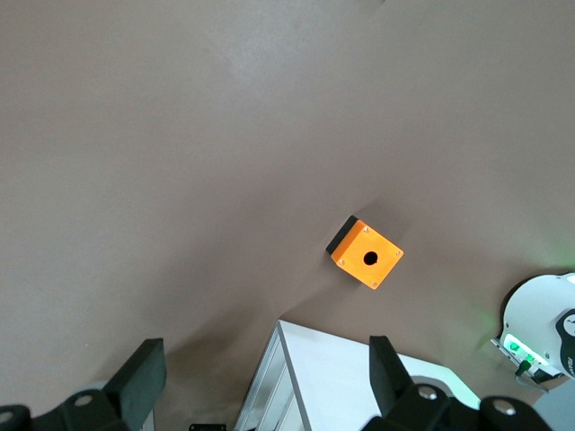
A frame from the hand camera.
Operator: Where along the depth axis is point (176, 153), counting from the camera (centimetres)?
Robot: 48
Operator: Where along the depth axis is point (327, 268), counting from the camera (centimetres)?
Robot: 56
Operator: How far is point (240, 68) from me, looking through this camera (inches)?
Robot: 18
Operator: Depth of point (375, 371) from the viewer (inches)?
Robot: 5
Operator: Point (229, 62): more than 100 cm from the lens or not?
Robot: no
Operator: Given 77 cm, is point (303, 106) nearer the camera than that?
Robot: yes
